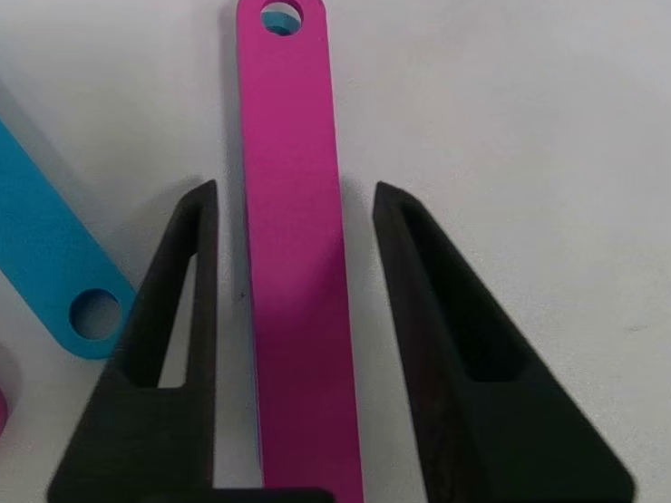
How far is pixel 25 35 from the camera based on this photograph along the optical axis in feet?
0.39

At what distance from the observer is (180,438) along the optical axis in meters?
0.07

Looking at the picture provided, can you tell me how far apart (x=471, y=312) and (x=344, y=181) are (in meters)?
0.05

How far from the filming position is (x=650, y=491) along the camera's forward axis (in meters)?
0.15

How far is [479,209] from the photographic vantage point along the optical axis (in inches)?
5.78

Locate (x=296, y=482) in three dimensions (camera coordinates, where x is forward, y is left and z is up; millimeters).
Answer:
(121, 8, -47)

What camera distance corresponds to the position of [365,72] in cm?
14.3

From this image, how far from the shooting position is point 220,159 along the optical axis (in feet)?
0.43

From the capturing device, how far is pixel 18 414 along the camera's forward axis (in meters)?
0.11

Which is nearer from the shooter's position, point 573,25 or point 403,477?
point 403,477

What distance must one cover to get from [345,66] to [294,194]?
0.04 meters

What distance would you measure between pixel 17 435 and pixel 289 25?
10.8cm

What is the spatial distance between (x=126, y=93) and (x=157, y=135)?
0.01 metres

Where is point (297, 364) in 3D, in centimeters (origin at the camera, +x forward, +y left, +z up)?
(12.3, 0.8, -2.3)

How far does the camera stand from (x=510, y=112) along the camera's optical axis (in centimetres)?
15.3

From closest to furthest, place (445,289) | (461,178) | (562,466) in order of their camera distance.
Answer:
(562,466) < (445,289) < (461,178)

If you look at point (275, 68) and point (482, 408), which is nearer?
point (482, 408)

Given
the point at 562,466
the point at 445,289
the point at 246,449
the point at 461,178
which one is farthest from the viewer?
the point at 461,178

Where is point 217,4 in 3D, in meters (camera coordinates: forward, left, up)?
(0.134, 0.028, 0.059)

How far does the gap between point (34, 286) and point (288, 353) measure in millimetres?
54

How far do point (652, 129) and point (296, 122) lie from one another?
0.323 ft

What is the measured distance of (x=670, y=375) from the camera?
15.7 cm

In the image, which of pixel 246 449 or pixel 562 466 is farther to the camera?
pixel 246 449
